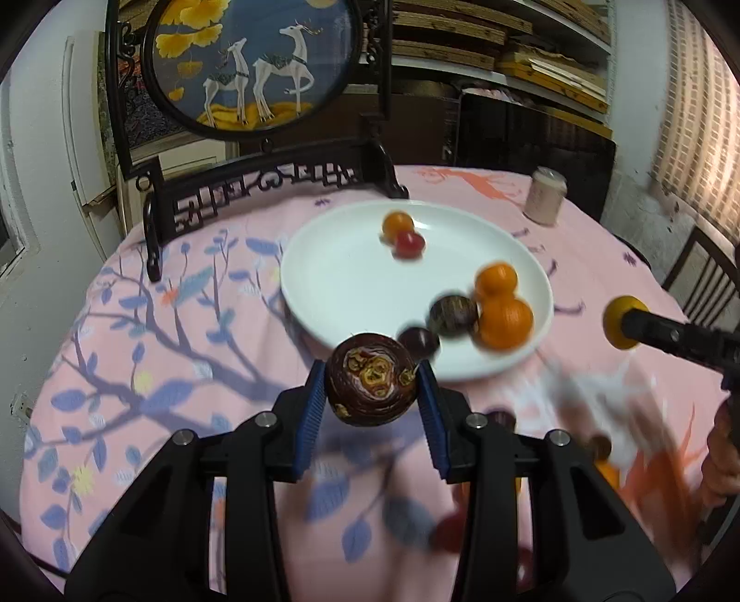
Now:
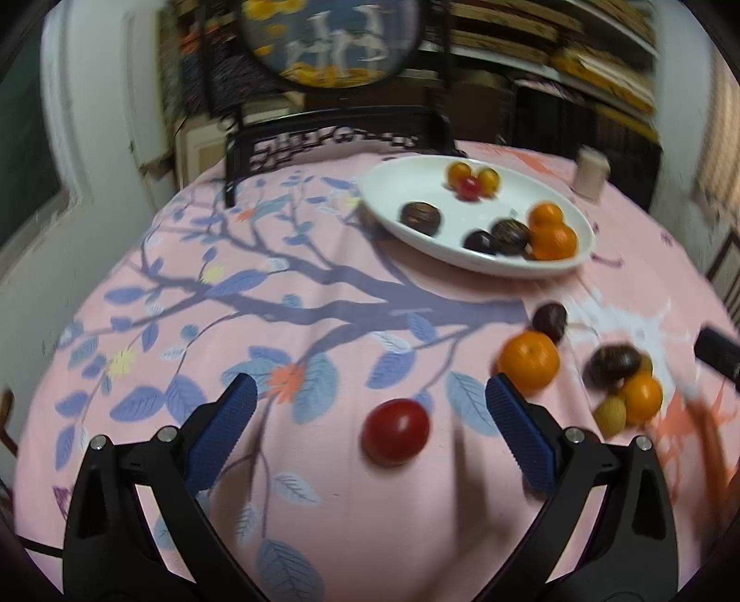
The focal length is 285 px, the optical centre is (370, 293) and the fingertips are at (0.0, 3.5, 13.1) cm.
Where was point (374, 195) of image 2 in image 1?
[295, 278]
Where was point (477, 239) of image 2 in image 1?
[414, 336]
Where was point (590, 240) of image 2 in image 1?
[548, 305]
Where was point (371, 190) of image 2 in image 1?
[292, 271]
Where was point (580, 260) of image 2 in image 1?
[536, 341]
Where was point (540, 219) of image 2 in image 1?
[490, 286]
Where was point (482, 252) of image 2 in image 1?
[420, 355]
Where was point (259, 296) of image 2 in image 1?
[188, 414]
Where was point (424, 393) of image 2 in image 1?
[361, 521]
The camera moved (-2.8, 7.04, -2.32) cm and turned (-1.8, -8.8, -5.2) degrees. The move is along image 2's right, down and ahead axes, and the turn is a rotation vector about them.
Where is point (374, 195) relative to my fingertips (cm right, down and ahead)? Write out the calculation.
In image 1: (295, 278)
Lens distortion: small
With the camera's turn undone = (295, 278) rotated by (1.8, 8.8, 5.2) degrees = (342, 265)
Shift in y = 265 − 195 = 70 px
Pixels from centre = 265 − 293 = -28 px
Depth = (focal length × move down − pixels from centre × move ahead) / shift = (285 × 7.04 − (-28) × (-2.32)) / 70 = (2006.4 − 64.96) / 70 = 1941.44 / 70 = 27.7 cm
Right of the camera ≈ 0.5 cm
Down from the camera ≈ -9.9 cm
Offset = (right, down, depth) − fingertips = (0.5, -9.9, 27.7) − (0.0, 3.5, 13.1) = (0.5, -13.4, 14.6) cm
Is that point where the fingertips would close? no
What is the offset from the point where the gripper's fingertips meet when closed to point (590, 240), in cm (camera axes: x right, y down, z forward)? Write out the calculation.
In image 1: (548, 305)
Lens distortion: too large to triangulate
Estimated depth ≈ 21.3 cm
Right of the camera ≈ 21.5 cm
Down from the camera ≈ -5.2 cm
Offset = (right, down, depth) − fingertips = (21.5, -5.2, 21.3) − (0.0, 3.5, 13.1) = (21.5, -8.7, 8.2) cm
Is that point where the fingertips would close? no
